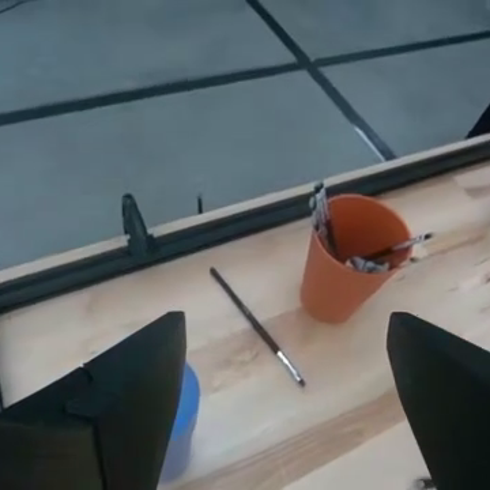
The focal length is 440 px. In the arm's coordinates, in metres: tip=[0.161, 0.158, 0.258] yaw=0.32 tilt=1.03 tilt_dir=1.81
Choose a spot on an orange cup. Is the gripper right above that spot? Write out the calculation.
Orange cup: at (369, 229)
Spot straight below the gripper: below the picture
Error right in the picture ≈ 0.113 m
Error up in the picture ≈ 0.202 m
Picture right, in the arm's axes = (cos(yaw), sin(yaw)) = (cos(0.32), sin(0.32)) = (0.949, 0.315)
Picture up, in the arm's axes = (-sin(yaw), cos(yaw)) = (-0.315, 0.949)
Move = error right · picture right + error up · picture up = 0.113 · (0.949, 0.315) + 0.202 · (-0.315, 0.949) = (0.044, 0.227) m
Goal = tip + move = (0.161, 0.158) + (0.044, 0.227) = (0.205, 0.385) m
Distance to move = √(0.044² + 0.227²) = 0.231 m
Lined up (within 0.02 m)? 0.231 ≥ 0.02, so no
